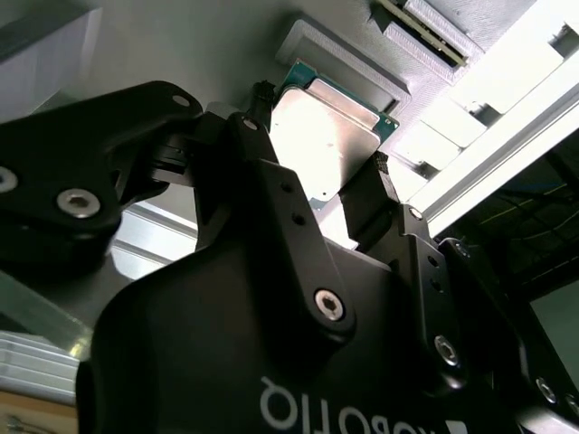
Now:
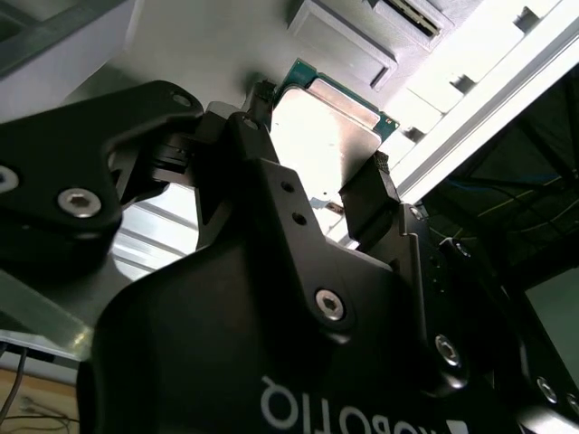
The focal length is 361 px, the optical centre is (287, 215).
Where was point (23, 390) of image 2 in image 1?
[9, 409]
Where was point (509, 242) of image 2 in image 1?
[512, 250]
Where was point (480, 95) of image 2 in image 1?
[507, 127]
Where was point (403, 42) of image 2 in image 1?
[418, 70]
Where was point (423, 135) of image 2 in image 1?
[438, 171]
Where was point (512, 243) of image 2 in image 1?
[515, 251]
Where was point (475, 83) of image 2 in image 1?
[501, 114]
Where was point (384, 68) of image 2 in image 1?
[395, 100]
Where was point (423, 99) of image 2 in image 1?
[439, 132]
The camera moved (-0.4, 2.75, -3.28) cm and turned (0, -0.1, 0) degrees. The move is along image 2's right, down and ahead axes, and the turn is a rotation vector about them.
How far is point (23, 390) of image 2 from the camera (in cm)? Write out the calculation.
Same point in image 1: (9, 409)
Lens distortion: small
Without the rotation = (9, 409) rotated by (0, 0.1, 0) degrees = (10, 409)
Disparity in y = 409 - 390 = 19 px
Pixels from centre = 409 - 215 = 194 px
Depth = (focal length * move down - pixels from centre * move ahead) / disparity = (361 * 2.75 - 194 * (-3.28)) / 19 = (992.75 - (-636.32)) / 19 = 1629.07 / 19 = 85.7 cm
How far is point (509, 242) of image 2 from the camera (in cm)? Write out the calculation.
Same point in image 1: (512, 250)
Lens distortion: small
Without the rotation = (512, 250) rotated by (0, 0.1, 0) degrees = (513, 250)
Disparity in y = 250 - 242 = 8 px, too small to triangulate
Estimated depth ≈ 145.4 cm
